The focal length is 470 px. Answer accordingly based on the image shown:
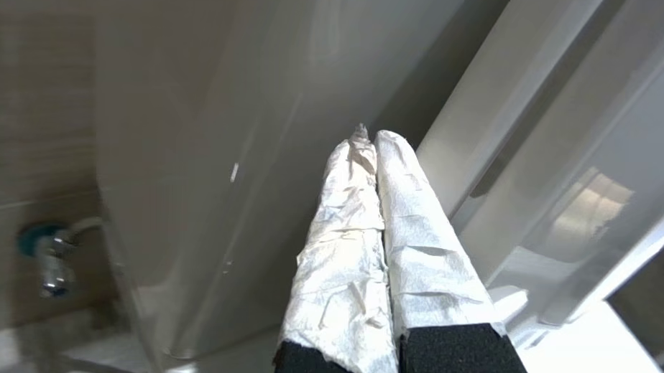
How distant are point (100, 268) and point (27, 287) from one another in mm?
85

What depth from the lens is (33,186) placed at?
46.0cm

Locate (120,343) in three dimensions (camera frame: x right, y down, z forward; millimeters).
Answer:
(-312, 233, 691)

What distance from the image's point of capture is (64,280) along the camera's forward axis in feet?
1.725

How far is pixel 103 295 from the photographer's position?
694mm

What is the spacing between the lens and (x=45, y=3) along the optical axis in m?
0.345

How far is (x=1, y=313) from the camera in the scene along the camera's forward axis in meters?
0.601

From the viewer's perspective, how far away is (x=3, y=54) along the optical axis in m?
0.355

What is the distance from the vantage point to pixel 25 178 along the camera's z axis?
1.470ft

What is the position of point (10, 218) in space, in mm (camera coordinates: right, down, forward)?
(-329, 33, 475)

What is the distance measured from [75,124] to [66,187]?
0.281 feet

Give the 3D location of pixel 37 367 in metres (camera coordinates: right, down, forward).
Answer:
(-0.401, 0.247, 0.635)

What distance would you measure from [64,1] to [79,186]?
0.690 feet

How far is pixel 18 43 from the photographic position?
1.164ft

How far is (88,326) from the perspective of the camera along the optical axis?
691 mm
